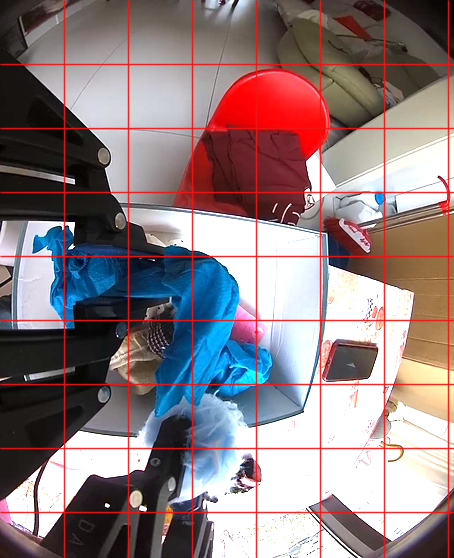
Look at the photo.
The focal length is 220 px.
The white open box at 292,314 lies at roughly 249 mm from the camera.
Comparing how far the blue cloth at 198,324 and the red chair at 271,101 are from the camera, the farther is the red chair.
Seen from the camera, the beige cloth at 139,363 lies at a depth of 206 mm.
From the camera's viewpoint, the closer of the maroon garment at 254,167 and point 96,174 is point 96,174.
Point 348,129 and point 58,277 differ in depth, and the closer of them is point 58,277.
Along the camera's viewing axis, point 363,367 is 339 mm out.
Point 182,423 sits 94 mm from the camera.
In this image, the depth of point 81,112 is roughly 703 mm.
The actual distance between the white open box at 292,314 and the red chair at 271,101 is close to 544 mm.
